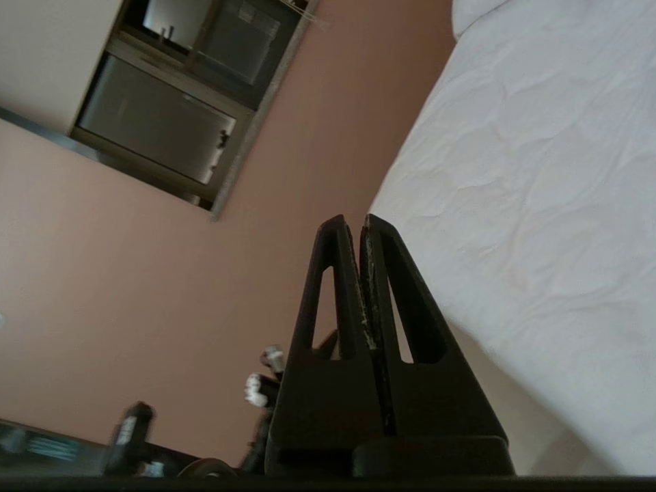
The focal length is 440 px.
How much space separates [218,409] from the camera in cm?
260.6

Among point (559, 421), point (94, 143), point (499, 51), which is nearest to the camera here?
point (559, 421)

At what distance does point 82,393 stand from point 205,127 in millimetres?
1602

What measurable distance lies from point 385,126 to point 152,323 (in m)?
1.66

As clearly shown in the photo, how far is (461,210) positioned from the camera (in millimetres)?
1082

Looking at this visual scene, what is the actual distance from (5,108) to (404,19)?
6.540 feet

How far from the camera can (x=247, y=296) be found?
8.109 ft

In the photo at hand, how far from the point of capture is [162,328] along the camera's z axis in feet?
7.93

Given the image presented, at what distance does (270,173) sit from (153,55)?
2.633ft

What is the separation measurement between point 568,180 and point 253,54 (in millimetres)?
1853

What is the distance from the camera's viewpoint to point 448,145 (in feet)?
4.19

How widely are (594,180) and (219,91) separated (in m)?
1.93

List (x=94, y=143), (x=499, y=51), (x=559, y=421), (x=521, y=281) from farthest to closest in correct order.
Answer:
1. (x=94, y=143)
2. (x=499, y=51)
3. (x=521, y=281)
4. (x=559, y=421)

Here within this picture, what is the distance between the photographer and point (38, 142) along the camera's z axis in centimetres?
208.9

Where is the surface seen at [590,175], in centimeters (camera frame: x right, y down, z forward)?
(46.6, -12.4, 78.0)

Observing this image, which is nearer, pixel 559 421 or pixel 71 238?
pixel 559 421

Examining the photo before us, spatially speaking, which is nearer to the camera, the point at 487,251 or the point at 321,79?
the point at 487,251

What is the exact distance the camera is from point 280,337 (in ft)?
8.28

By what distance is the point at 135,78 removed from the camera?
2168 mm

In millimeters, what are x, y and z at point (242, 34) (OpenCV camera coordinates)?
(-431, -1060, 2213)

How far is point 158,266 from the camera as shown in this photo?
7.668 feet

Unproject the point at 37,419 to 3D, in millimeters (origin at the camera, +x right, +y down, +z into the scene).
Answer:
(-1589, 950, 2384)

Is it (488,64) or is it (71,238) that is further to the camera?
(71,238)
